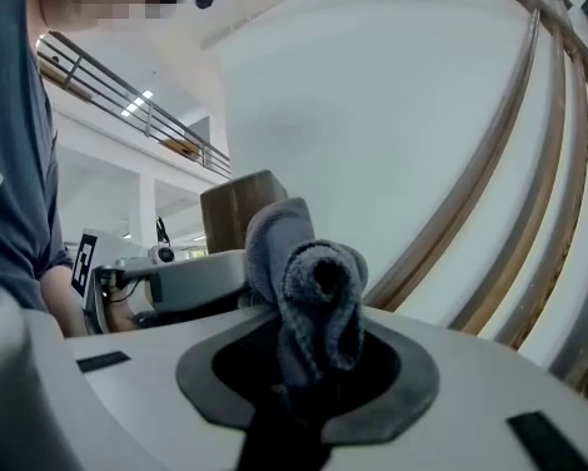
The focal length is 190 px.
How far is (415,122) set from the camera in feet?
1.25

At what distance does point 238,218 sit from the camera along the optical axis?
1.096 ft

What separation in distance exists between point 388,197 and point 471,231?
9.25 inches

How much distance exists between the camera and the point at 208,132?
4063 mm

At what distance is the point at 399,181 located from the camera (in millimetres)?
393

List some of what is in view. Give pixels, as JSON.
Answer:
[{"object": "cloth", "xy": [315, 291]}, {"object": "handrail", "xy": [506, 135]}]

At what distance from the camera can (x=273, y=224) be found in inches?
4.35

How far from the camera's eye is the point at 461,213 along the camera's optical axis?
283 mm

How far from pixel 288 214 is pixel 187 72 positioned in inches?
208.04

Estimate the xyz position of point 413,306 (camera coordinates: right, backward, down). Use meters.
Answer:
(0.272, -0.380, 0.172)

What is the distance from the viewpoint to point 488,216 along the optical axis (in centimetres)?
33.5

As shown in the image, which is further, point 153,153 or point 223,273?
point 153,153

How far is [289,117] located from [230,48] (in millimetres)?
474

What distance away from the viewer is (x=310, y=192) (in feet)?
1.48

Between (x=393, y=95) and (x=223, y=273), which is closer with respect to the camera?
(x=223, y=273)

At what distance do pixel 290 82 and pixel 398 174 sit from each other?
426 mm

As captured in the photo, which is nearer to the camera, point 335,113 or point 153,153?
point 335,113

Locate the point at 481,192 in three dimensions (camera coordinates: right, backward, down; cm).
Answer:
(38.0, -27.1, -7.9)
